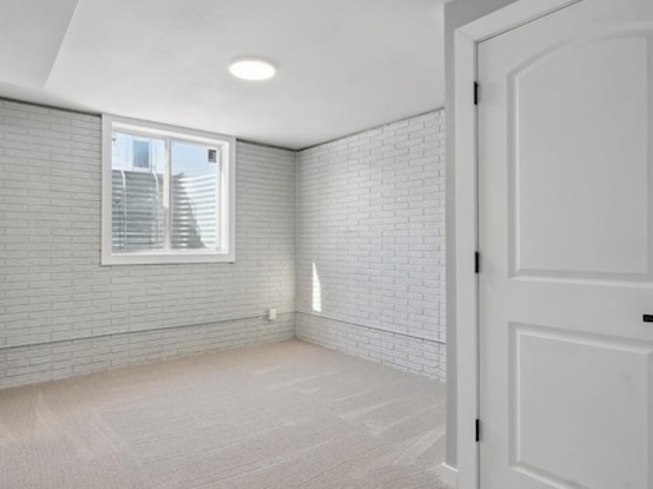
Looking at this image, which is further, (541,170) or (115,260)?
(115,260)

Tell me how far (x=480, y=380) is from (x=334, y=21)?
2091 mm

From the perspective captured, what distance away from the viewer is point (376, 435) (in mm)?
2939

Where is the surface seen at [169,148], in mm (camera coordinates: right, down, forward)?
(-1751, -1065, 4863)

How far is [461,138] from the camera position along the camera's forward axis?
2.28 meters

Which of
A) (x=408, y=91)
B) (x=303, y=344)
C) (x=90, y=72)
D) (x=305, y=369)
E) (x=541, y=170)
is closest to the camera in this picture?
(x=541, y=170)

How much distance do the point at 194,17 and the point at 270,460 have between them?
256cm

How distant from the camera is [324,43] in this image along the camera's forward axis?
2.83 m

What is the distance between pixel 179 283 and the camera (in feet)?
15.8

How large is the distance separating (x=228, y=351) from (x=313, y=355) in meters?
1.00

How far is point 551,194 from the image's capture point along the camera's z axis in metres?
2.01

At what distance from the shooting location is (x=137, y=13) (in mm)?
2383

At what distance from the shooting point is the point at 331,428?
302 centimetres

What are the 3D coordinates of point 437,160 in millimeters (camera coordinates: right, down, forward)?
(1039, -785, 4280)

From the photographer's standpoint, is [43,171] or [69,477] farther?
[43,171]

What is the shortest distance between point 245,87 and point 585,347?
9.69 feet

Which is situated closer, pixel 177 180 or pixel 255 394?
pixel 255 394

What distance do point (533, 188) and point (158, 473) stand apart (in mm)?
2412

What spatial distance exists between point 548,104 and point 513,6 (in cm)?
49

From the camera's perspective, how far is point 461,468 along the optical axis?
2.27m

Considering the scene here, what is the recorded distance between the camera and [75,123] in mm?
4121

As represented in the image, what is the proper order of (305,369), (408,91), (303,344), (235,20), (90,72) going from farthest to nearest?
(303,344) > (305,369) > (408,91) > (90,72) > (235,20)

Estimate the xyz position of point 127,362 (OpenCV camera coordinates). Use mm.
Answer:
(-2035, 1212, 4406)
